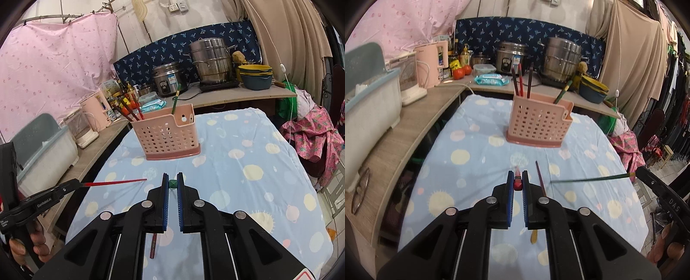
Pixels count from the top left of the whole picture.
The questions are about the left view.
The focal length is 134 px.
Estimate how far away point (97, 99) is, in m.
0.728
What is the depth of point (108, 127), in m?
0.789
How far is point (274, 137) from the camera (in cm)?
35.0
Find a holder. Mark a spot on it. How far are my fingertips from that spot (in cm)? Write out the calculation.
Where the fingertips would meet: at (174, 181), depth: about 12.9 cm
Holder: at (168, 135), depth: about 38.5 cm
Ahead = object depth - fingertip depth = 38.5 - 12.9 = 25.6 cm
Right of the fingertips: about -1.5 cm
Down from the fingertips: about -6.2 cm
Total distance = sqrt(ahead^2 + right^2 + down^2) = sqrt(25.6^2 + (-1.5)^2 + (-6.2)^2) = 26.4 cm
